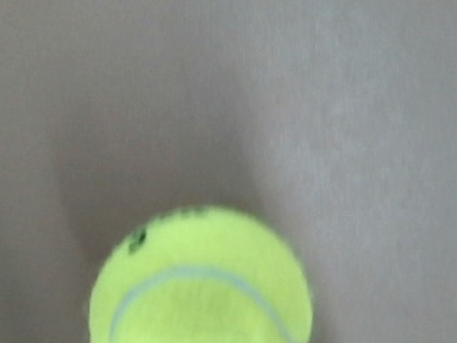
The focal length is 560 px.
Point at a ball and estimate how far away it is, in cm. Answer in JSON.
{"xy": [201, 316], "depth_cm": 15.0}
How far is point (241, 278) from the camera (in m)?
0.154
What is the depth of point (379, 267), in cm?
20.5
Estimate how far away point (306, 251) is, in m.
0.206
